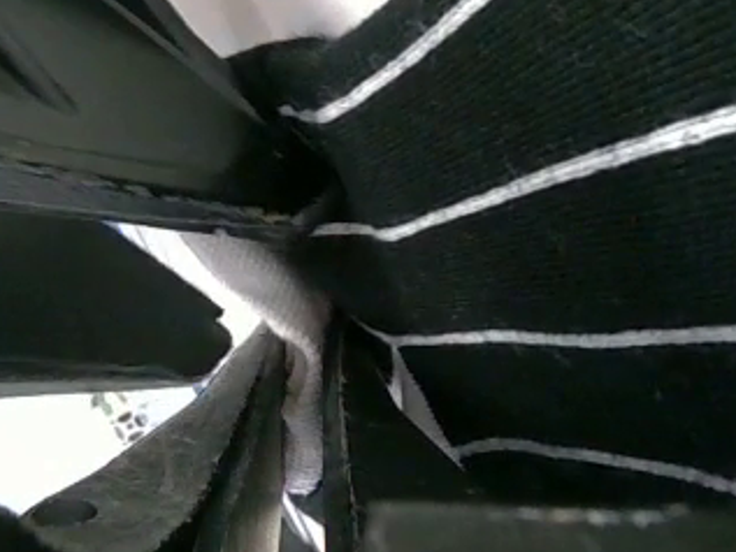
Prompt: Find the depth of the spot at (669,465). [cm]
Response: 9.8 centimeters

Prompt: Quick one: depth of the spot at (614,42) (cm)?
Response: 7.1 centimeters

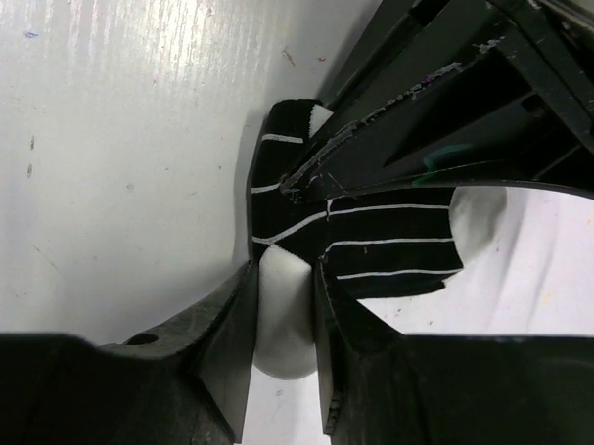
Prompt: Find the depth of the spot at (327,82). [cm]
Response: 15.4 centimeters

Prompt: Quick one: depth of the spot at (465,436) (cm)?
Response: 2.9 centimeters

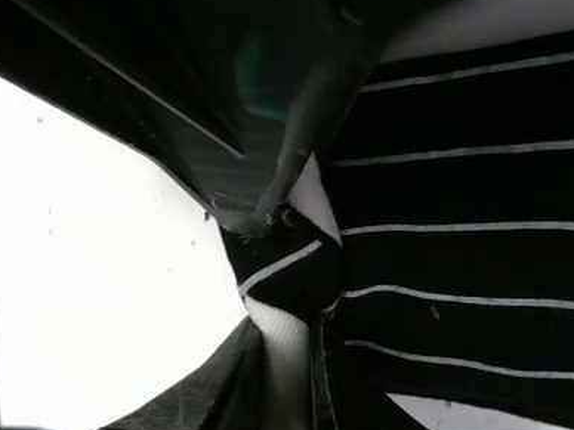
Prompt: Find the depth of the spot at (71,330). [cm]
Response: 20.4 centimeters

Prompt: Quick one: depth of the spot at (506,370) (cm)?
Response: 13.0 centimeters

